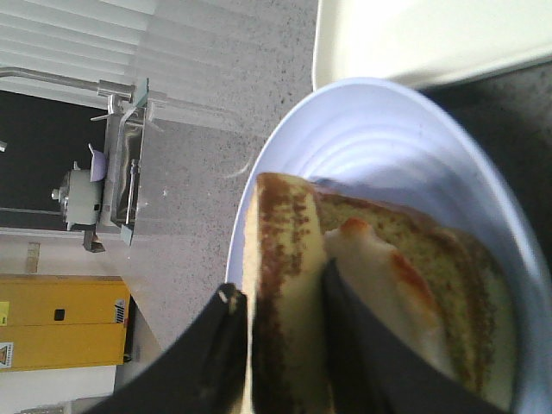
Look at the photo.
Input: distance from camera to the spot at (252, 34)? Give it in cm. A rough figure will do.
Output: about 37 centimetres
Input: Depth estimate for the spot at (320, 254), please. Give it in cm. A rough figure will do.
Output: about 11 centimetres
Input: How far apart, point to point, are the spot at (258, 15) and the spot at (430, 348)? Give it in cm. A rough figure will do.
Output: about 32 centimetres
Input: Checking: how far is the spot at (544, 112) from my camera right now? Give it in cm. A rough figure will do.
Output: about 13 centimetres
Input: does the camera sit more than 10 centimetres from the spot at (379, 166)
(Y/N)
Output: Y
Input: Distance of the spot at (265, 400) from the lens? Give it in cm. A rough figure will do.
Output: about 9 centimetres
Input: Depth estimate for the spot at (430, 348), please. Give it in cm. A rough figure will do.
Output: about 12 centimetres
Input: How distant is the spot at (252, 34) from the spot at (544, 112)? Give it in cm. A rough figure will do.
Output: about 28 centimetres
